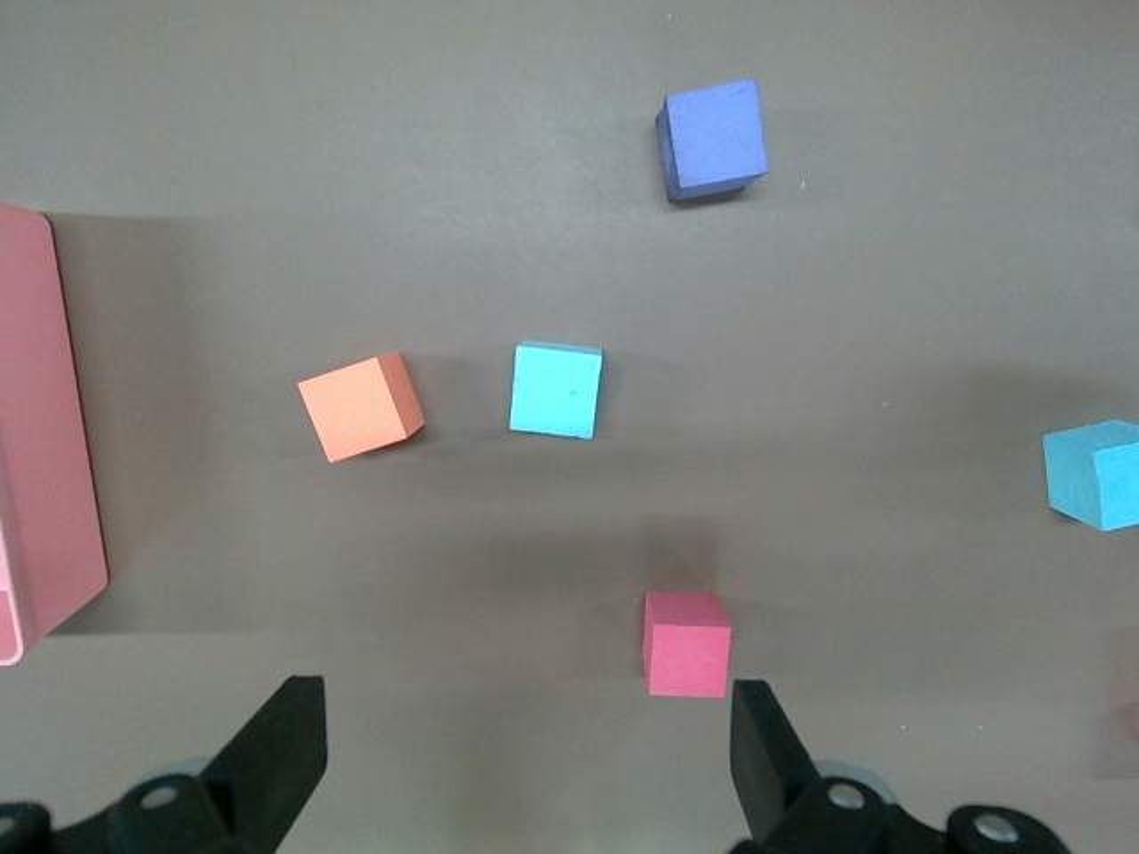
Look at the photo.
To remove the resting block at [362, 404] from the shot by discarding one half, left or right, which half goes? left
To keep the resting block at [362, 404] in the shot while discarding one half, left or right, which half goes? right
